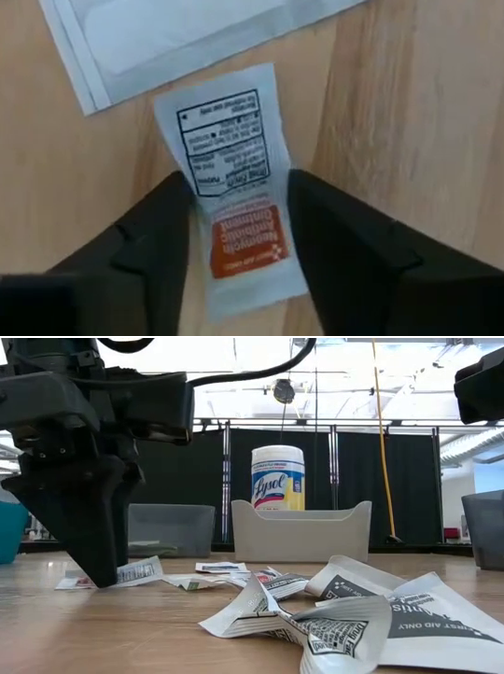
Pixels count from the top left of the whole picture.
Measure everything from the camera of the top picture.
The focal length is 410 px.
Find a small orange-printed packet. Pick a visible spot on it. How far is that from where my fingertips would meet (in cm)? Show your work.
Where the fingertips would meet: at (235, 184), depth: about 11.0 cm
Small orange-printed packet: at (235, 196), depth: about 10.6 cm
Forward = object depth - fingertip depth = 10.6 - 11.0 = -0.4 cm
Right of the fingertips: about 0.0 cm
Down from the fingertips: about 0.3 cm
Distance = sqrt(forward^2 + right^2 + down^2) = sqrt((-0.4)^2 + 0.0^2 + 0.3^2) = 0.5 cm
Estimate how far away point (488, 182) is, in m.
0.105
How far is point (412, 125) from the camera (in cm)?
10.5
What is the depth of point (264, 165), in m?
0.105
